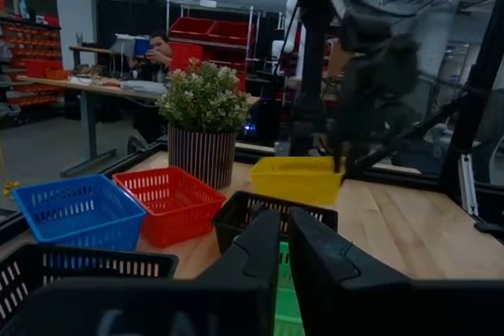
[request] how far in front of the tool tip is the black basket near x=39, y=264, along the approach
[reply] 14.7 cm
[request] how far from the red basket near x=182, y=216 are the gripper tips right now
[reply] 33.4 cm
[request] The black basket near x=39, y=264, left or right of the fingertips, and how much?
[reply] Left: 22.8 cm
